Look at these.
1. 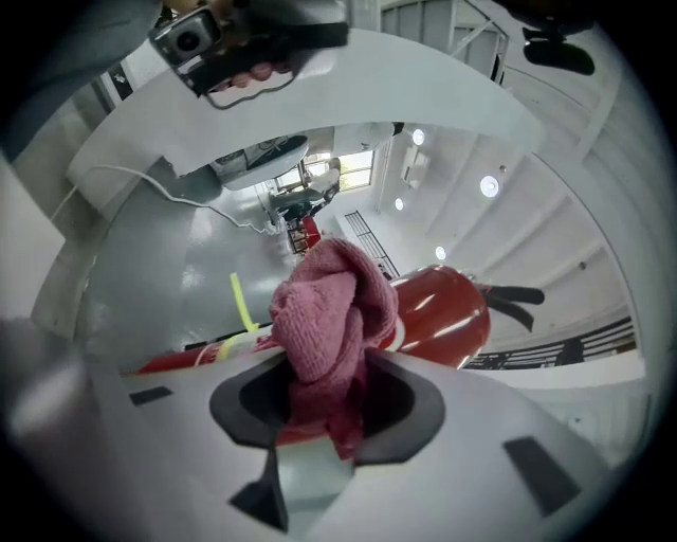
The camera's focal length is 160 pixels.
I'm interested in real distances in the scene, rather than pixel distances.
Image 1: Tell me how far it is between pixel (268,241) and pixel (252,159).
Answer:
0.88 m
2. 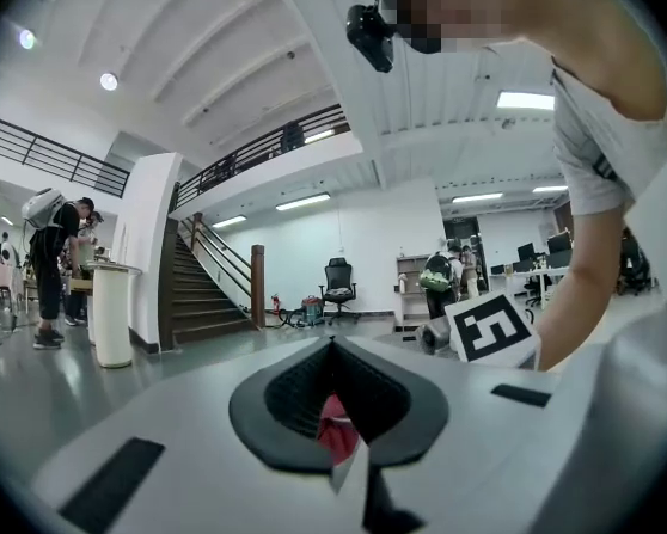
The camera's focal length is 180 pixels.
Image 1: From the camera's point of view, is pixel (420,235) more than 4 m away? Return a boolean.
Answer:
True
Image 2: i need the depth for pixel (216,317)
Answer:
Pixel (216,317) sits about 2.22 m away.
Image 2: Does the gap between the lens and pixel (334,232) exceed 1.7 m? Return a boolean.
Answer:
True
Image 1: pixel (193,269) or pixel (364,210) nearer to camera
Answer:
Pixel (193,269), it seems.
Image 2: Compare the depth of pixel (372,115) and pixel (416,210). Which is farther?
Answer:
Pixel (416,210) is the farther one.
